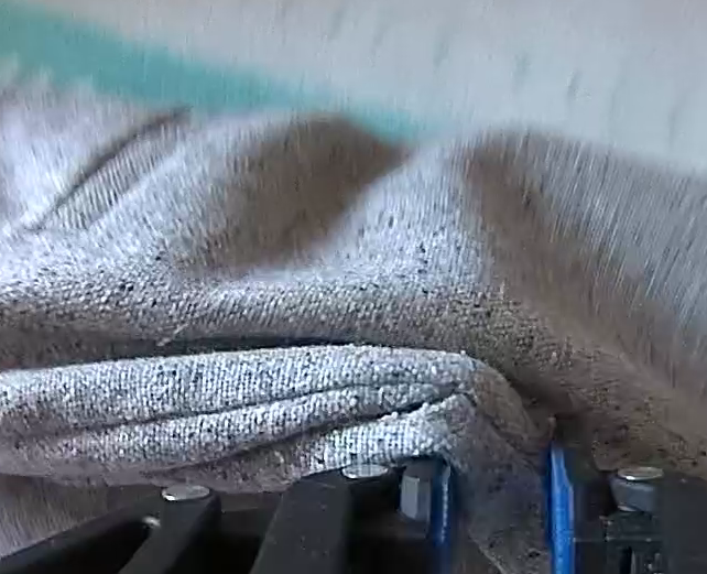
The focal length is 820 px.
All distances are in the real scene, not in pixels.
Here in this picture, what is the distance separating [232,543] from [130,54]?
247 mm

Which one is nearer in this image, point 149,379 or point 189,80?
point 149,379

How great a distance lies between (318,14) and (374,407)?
0.708 feet

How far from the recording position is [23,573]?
8.3 centimetres

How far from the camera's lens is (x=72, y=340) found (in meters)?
0.15

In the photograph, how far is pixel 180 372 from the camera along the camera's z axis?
14.6 centimetres

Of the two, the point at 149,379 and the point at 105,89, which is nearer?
the point at 149,379

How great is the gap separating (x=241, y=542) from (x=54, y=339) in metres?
0.07

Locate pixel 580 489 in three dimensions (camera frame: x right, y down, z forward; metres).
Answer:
(0.031, 0.028, 0.109)

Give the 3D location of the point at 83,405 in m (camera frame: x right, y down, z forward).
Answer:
(-0.051, 0.022, 0.147)

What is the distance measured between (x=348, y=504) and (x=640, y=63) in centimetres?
25.2

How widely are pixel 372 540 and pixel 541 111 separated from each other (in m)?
0.21

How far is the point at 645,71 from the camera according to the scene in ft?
0.97

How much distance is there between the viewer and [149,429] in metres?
0.15

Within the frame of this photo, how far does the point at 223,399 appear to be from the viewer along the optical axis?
0.468 feet

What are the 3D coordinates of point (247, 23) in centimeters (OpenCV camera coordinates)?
(-4.4, -10.0, 30.7)

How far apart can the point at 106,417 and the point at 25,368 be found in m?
0.02

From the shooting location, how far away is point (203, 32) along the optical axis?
0.999 ft

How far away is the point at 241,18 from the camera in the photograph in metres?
0.31

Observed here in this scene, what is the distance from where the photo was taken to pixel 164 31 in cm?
30.6
